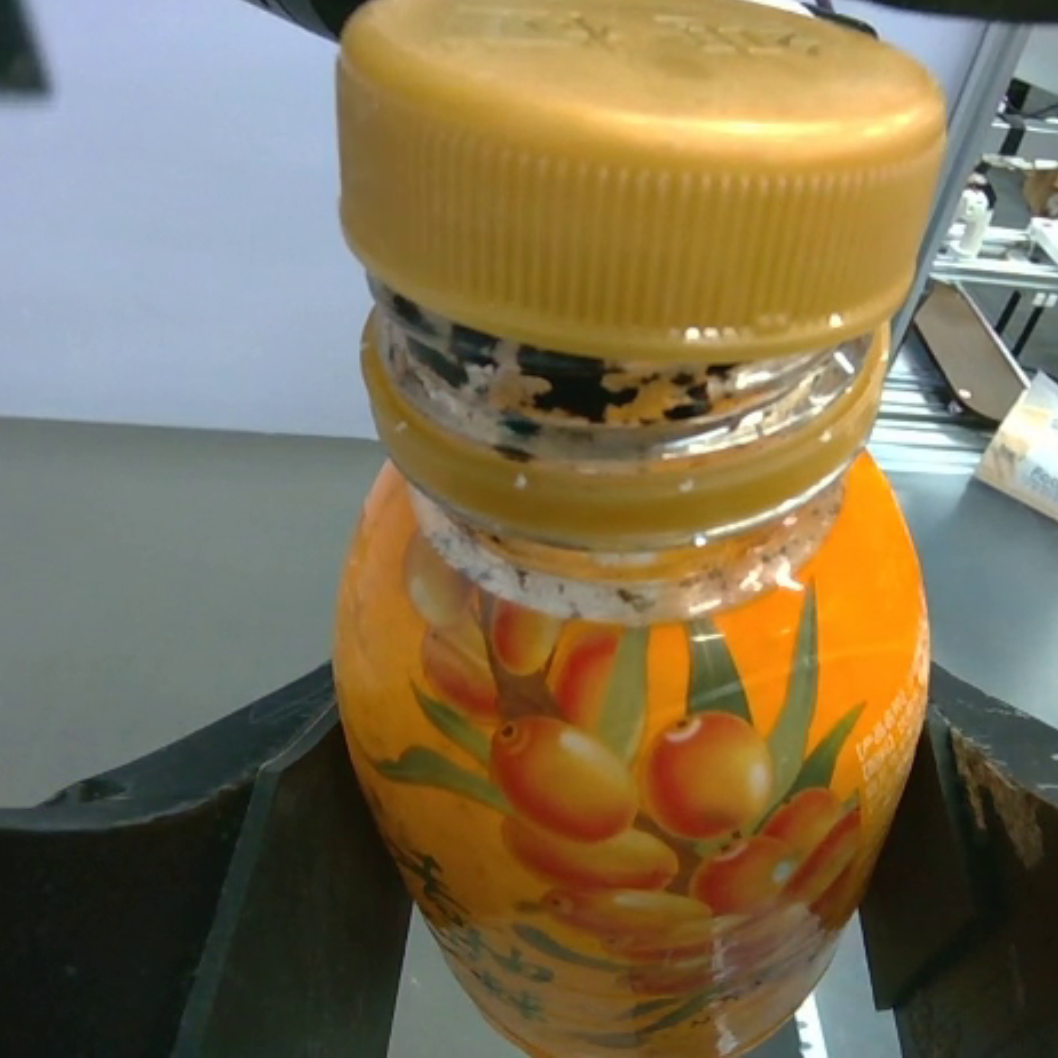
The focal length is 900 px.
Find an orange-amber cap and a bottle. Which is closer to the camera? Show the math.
Orange-amber cap: pixel (624, 170), depth ≈ 4.7 cm
Bottle: pixel (633, 610), depth ≈ 6.9 cm
Compare the depths: 4.7 < 6.9
Answer: orange-amber cap
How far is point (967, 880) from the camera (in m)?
0.08
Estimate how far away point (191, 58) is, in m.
0.64
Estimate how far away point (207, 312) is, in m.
0.78
